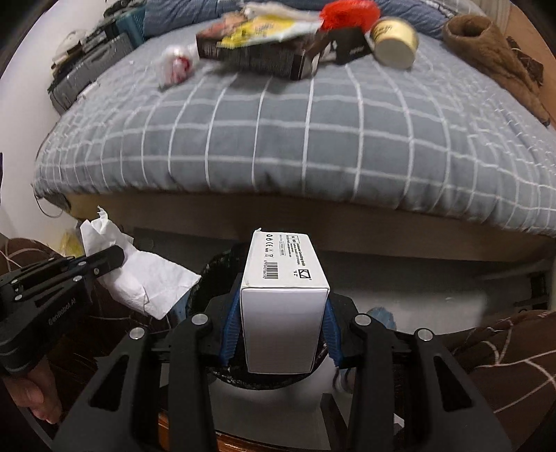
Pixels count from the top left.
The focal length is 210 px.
What is the depth value of the black bin @ (215, 271), in cm? -> About 40.7 cm.
Does the white box @ (283, 303) fall at a range of less than 5 cm from the camera? -> Nope.
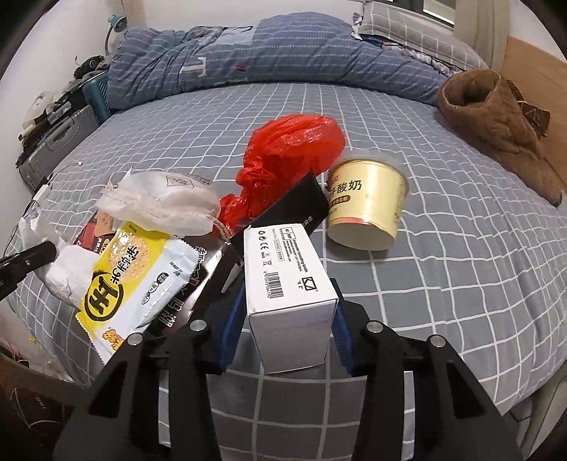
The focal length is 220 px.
What is the depth value of the white cardboard box @ (287, 280), in cm? -> About 10.0 cm.
Does the spot at pixel (211, 145) fall at a range of less than 20 cm from the camera? -> Nope.
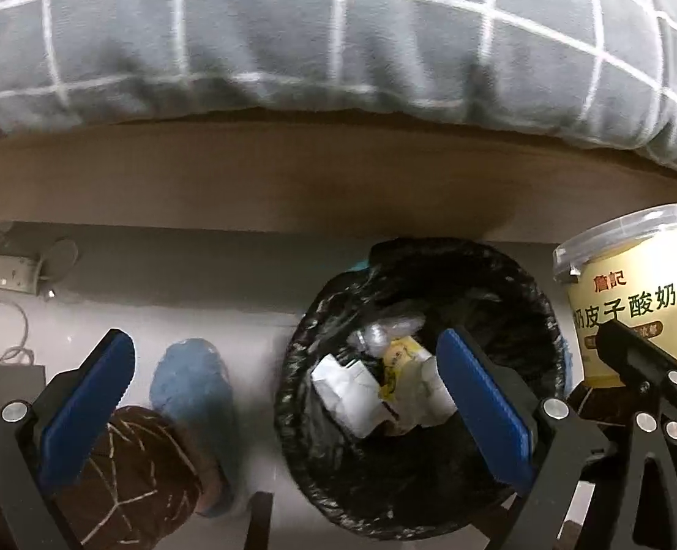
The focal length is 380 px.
What is the depth value of the black-lined round trash bin @ (416, 472), in cm? -> About 36.5 cm.
Does the spot at pixel (245, 483) fall at a range of less than 70 cm from the camera? -> Yep.
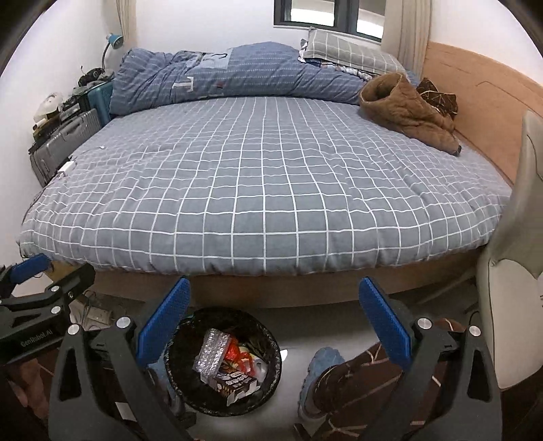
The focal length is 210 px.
What is the depth value of the brown jacket @ (404, 112), in cm? -> About 62.1 cm.
Does the spot at pixel (260, 216) fall at a range of less than 70 cm from the camera? -> Yep.
